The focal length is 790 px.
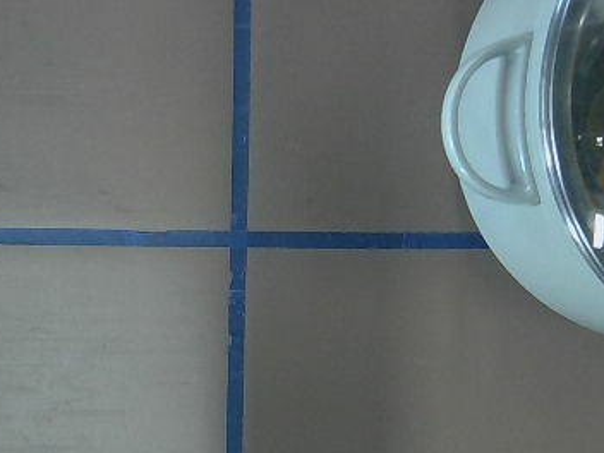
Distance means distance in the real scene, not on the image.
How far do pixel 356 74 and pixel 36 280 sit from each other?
0.220m

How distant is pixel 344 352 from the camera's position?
18.70 inches

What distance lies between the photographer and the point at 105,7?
0.449m

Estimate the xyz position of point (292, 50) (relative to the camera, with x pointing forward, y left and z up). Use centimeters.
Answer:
(46.3, 0.6, 10.0)

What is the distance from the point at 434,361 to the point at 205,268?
0.149 meters

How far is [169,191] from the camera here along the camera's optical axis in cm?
45.9

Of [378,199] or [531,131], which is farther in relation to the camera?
[378,199]

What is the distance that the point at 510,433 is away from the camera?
48.9 cm

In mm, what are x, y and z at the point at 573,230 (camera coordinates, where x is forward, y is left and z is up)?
(347, -114, -2)

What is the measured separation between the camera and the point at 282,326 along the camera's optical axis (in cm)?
47.0

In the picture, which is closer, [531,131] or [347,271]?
[531,131]

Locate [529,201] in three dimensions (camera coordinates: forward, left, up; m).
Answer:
(0.359, -0.099, 0.010)

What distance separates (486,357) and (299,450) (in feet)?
0.412

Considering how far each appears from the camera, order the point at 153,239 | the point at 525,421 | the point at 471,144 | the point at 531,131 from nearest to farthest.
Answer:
the point at 531,131, the point at 471,144, the point at 153,239, the point at 525,421

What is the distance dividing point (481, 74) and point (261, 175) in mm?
143

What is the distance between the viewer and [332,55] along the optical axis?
46.6cm

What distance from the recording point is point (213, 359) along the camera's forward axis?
0.466 meters

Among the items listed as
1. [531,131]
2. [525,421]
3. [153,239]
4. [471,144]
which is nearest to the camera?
[531,131]

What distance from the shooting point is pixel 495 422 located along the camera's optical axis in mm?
488

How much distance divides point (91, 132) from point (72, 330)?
11.6cm

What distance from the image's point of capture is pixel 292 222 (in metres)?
0.468

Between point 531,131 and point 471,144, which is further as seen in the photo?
point 471,144

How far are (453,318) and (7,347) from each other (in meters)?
0.266
